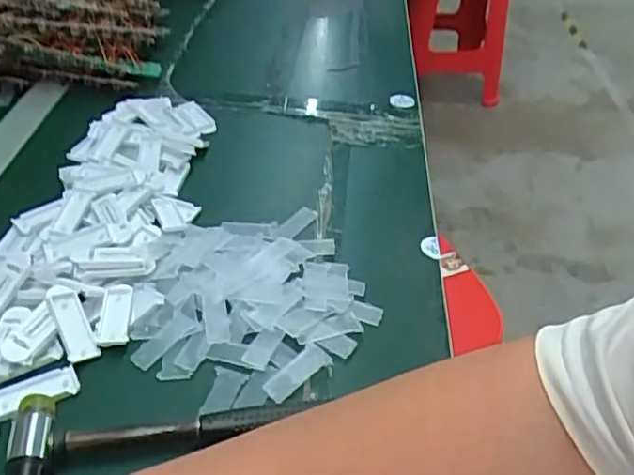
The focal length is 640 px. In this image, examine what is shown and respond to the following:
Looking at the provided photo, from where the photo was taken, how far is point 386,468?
292 mm

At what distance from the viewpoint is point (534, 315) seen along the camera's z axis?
1577 mm

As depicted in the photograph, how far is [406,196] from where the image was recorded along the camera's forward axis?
23.40 inches

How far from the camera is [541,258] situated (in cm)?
170.3

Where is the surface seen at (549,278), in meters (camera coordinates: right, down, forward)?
(0.591, 0.104, 1.672)

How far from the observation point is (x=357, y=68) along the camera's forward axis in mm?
814

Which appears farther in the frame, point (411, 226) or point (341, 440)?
point (411, 226)

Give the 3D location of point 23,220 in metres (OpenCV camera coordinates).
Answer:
(-0.238, -0.014, 0.505)

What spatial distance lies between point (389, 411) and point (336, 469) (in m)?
0.038

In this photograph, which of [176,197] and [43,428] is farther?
[176,197]

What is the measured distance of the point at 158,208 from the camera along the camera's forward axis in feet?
1.760

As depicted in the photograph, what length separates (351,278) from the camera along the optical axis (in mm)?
499

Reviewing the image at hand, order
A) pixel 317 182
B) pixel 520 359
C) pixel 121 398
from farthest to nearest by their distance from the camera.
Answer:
pixel 317 182 → pixel 121 398 → pixel 520 359

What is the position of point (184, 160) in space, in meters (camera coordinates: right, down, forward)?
(-0.122, -0.071, 0.585)

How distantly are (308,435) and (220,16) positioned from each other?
698 millimetres

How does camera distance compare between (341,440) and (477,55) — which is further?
(477,55)

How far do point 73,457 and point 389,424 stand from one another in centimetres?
18.5

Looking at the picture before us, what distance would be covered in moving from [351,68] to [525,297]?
3.251ft

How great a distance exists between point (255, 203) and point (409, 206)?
14.8cm

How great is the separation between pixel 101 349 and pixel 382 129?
0.388 meters

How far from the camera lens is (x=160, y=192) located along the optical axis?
0.553m

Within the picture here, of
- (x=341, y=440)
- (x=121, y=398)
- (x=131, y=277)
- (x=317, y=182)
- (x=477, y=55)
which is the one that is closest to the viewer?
(x=341, y=440)

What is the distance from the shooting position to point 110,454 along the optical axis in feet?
1.187
